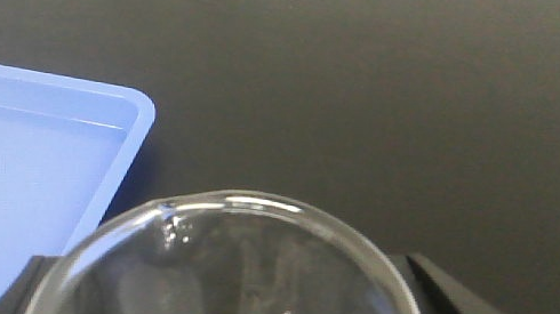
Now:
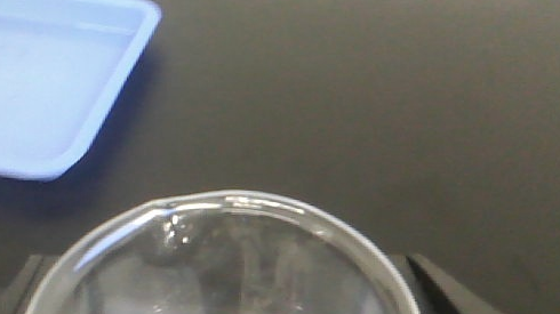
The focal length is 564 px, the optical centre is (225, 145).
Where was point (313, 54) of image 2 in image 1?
[347, 165]
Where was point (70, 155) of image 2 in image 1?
out of view
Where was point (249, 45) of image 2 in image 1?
[267, 149]
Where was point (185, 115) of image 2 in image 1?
hidden
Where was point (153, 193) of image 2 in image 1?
out of view
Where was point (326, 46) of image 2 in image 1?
[363, 153]
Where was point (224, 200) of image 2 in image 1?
moved
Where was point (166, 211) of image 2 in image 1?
moved
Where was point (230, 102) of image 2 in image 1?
hidden
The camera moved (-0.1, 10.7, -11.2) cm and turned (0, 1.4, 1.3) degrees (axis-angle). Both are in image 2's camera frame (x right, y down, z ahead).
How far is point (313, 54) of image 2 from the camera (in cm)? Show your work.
Same point in image 1: (347, 165)
Lens distortion: small
With the camera's turn undone = (347, 165) rotated by (0, -1.4, -1.3) degrees = (333, 162)
Parallax in y = 162 − 54 = 108 px
Pixels from centre = 162 − 145 = 17 px
Depth = (focal length × move down − pixels from centre × move ahead) / parallax = (564 × 10.7 − 17 × (-11.2)) / 108 = (6034.8 − (-190.4)) / 108 = 6225.2 / 108 = 57.6 cm
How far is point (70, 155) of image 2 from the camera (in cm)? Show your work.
Same point in image 1: out of view, so can't triangulate
Depth by eye ≈ 43.6 cm
